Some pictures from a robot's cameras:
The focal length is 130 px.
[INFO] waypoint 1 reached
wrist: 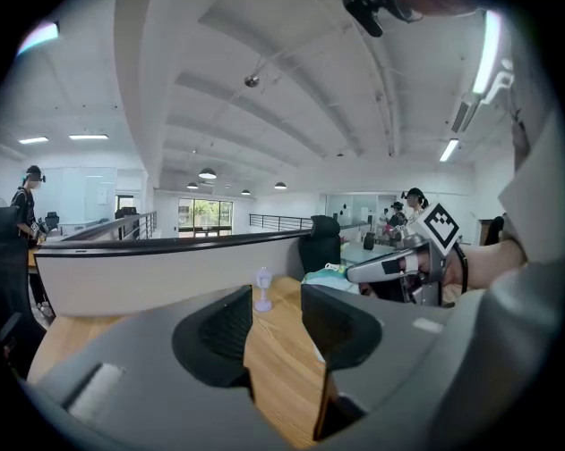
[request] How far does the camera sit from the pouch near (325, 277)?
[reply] I'd say 21 cm.
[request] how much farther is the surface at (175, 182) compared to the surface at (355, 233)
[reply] The surface at (175, 182) is 295 cm farther back.
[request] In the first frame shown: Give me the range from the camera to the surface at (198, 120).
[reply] It's roughly 286 cm from the lens.
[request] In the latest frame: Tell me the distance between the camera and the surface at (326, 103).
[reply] That's 233 cm.
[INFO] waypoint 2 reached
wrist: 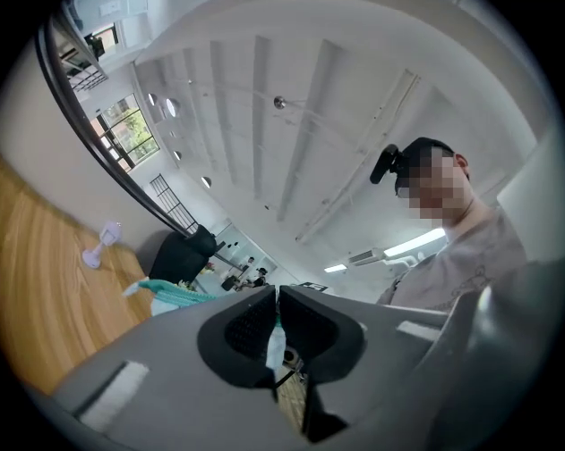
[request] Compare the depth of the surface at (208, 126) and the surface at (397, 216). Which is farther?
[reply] The farther one is the surface at (208, 126).
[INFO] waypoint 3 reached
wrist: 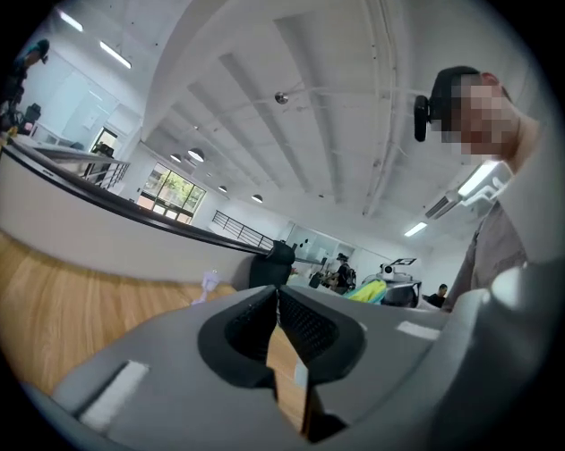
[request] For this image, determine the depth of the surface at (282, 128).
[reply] 312 cm, roughly.
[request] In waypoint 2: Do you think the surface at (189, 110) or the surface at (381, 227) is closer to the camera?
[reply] Looks like the surface at (381, 227).
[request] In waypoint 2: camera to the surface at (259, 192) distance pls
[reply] The depth is 576 cm.
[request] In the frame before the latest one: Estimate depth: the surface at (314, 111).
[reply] Approximately 200 cm.
